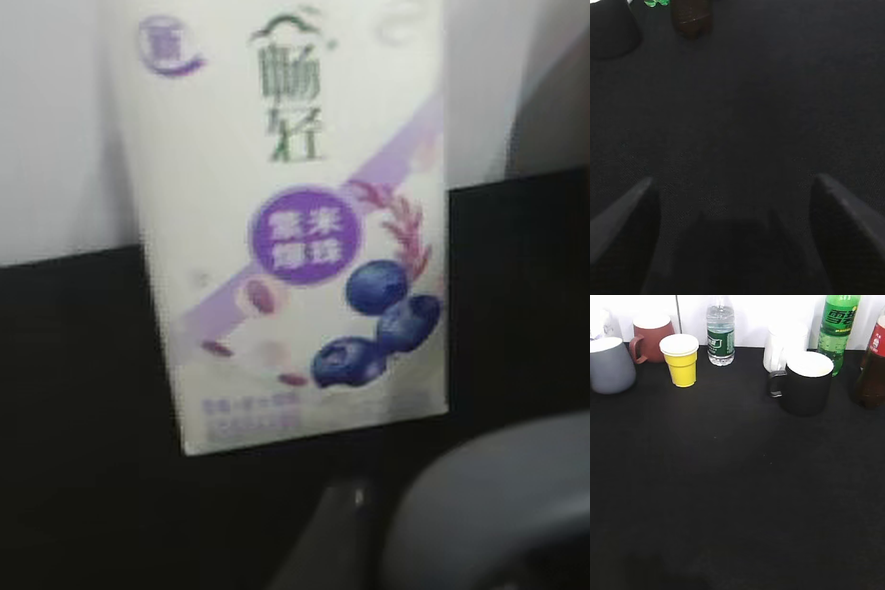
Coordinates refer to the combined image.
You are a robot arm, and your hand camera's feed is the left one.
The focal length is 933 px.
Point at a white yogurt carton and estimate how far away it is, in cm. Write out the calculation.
Position in the image: (278, 166)
Edge pixels: (129, 174), (445, 121)
Size in the image = sqrt((445 - 129)^2 + (174 - 121)^2) = 320 px
Physical size: about 5.4 cm
Depth = focal length * physical size / size in the image = 933 * 5.4 / 320 = 15.7 cm
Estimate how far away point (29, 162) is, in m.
0.232
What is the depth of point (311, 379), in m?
0.176
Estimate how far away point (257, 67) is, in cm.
14.4
